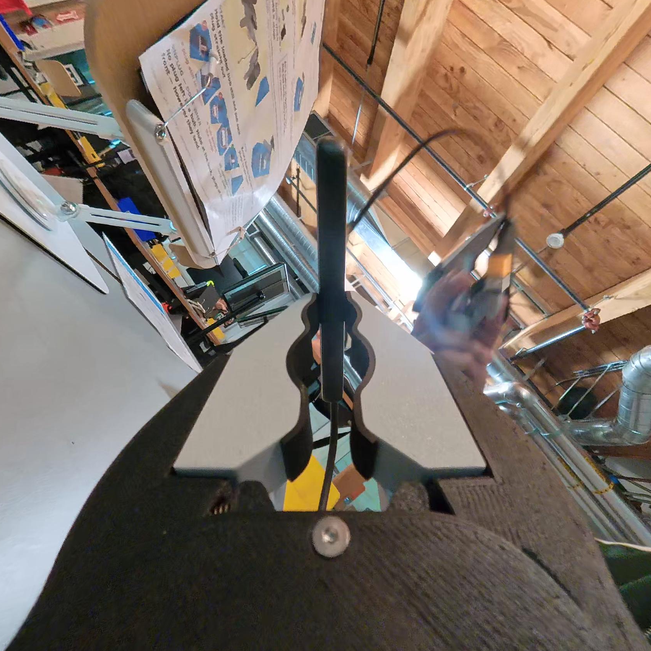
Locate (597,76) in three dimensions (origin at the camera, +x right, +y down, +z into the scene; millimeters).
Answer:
(1514, -1378, 1665)

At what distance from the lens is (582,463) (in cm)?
237.4

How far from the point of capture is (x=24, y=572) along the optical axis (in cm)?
10.5

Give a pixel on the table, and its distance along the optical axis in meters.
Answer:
[24, 374], 0.167 meters

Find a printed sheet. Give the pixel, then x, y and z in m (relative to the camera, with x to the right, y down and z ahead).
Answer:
[242,73], at (-0.086, -0.265, 0.331)

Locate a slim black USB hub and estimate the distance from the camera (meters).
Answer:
(330, 234), 0.118 meters

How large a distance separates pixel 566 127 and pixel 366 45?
2138 millimetres

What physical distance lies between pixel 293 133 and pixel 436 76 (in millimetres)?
2986

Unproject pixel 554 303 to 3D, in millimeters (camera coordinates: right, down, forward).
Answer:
(2206, -203, 2900)

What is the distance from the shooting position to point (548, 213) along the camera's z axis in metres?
2.498

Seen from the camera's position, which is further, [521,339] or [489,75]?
[521,339]

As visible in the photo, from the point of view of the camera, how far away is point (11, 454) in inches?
5.08

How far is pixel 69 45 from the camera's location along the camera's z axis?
441.6 cm

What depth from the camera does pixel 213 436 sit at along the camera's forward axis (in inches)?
2.81

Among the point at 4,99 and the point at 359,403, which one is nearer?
the point at 359,403

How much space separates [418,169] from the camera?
11.081 feet

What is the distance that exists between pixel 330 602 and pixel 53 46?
259.88 inches

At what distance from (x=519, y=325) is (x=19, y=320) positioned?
12.985ft

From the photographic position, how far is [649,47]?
1611 millimetres
